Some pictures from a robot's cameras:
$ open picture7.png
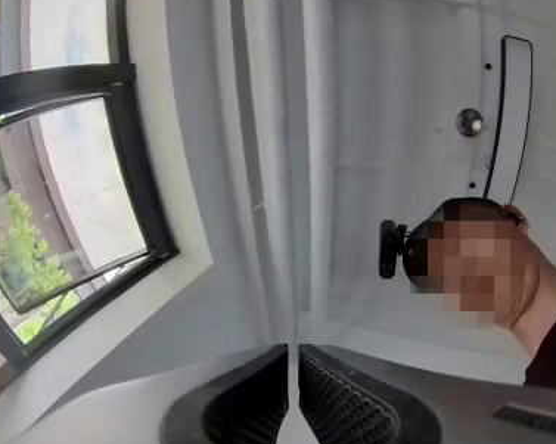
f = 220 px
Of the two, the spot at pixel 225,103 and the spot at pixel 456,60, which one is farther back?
spot at pixel 456,60
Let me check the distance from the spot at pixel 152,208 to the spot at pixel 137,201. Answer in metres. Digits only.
0.080
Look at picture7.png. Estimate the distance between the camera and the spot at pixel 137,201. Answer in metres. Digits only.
0.964
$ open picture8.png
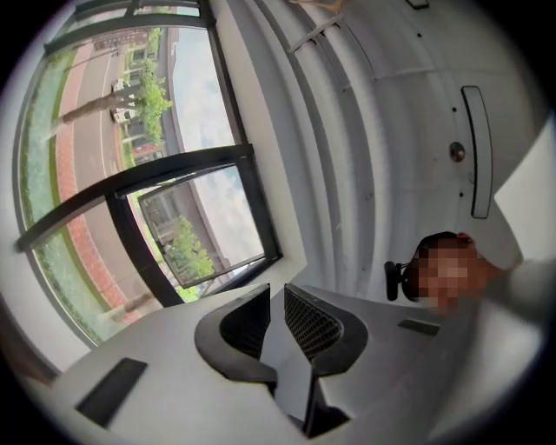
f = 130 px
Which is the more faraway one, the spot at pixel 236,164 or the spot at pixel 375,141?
spot at pixel 236,164
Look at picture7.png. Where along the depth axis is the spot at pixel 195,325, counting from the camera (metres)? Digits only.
0.955
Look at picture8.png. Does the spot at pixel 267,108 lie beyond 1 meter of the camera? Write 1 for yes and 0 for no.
0
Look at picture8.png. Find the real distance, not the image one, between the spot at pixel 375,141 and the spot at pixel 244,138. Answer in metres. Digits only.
0.828
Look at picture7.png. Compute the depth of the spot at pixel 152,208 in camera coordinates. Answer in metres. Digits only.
1.018
